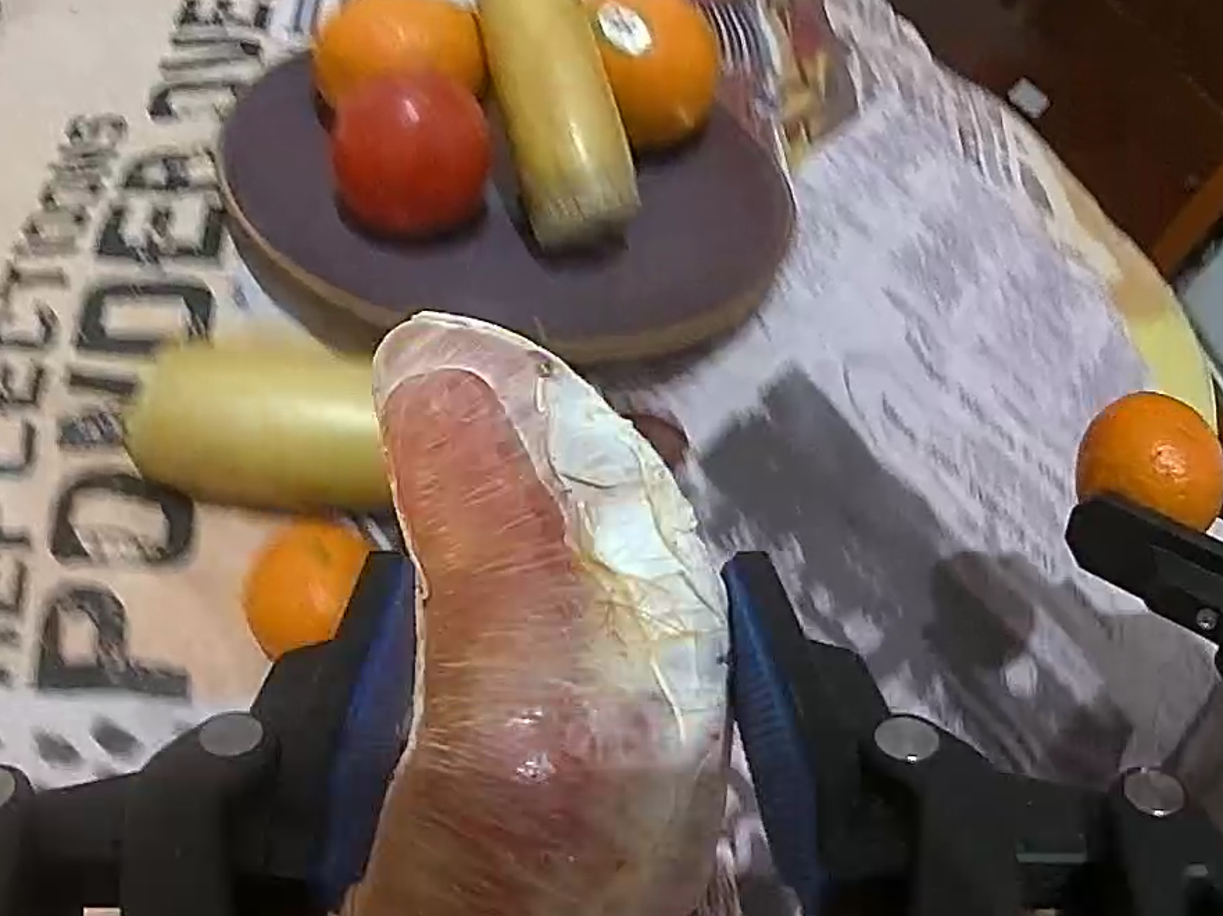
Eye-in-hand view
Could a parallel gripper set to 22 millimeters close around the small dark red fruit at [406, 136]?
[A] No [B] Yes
[A] No

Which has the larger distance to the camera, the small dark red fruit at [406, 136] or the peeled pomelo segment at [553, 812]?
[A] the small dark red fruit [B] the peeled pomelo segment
[A] the small dark red fruit

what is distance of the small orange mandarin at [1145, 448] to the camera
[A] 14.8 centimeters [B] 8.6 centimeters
[A] 14.8 centimeters

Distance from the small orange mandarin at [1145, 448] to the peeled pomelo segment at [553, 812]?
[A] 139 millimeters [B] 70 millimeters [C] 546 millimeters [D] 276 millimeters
[A] 139 millimeters

